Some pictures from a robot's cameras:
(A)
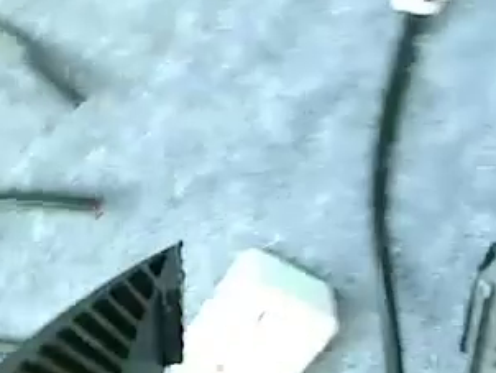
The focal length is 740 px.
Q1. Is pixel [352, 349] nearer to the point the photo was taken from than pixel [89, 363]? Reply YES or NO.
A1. NO.

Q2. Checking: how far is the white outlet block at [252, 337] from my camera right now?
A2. 7.9 in.

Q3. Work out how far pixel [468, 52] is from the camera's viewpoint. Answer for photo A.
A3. 7.2 in.

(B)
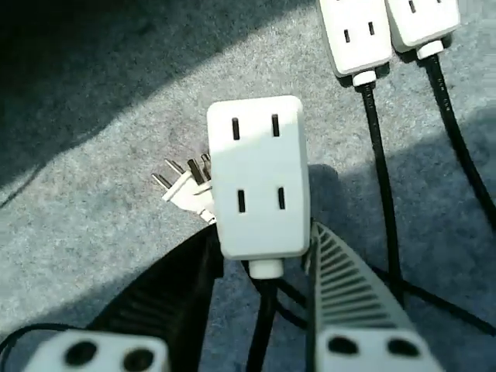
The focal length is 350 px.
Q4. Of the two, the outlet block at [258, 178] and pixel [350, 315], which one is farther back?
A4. The outlet block at [258, 178].

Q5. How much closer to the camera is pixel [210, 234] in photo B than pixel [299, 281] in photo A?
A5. 3.1 in.

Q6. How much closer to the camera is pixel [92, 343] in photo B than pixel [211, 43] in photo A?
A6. 4.2 in.

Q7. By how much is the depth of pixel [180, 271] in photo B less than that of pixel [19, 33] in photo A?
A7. 3.0 in.

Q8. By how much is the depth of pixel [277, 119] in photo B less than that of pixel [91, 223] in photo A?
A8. 3.7 in.

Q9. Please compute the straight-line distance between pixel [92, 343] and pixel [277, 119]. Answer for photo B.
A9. 3.1 in.

